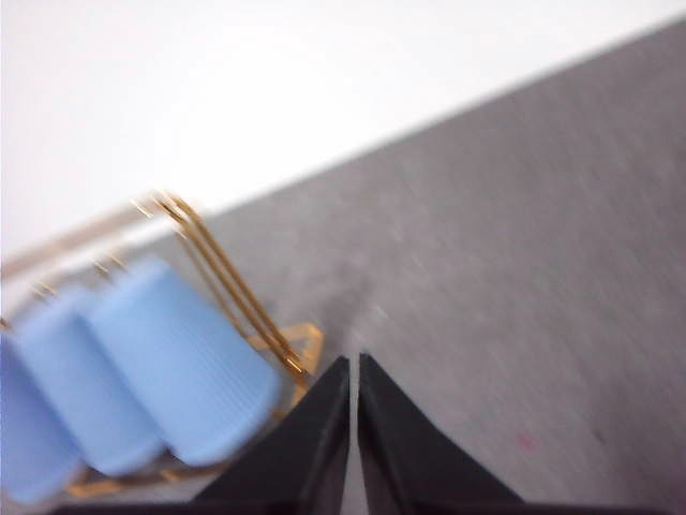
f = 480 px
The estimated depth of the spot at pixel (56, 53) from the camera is 0.720 meters.
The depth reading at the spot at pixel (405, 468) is 0.073 meters.
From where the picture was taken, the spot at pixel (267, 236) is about 0.664 meters away.
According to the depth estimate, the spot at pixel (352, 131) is 0.723 meters from the camera.
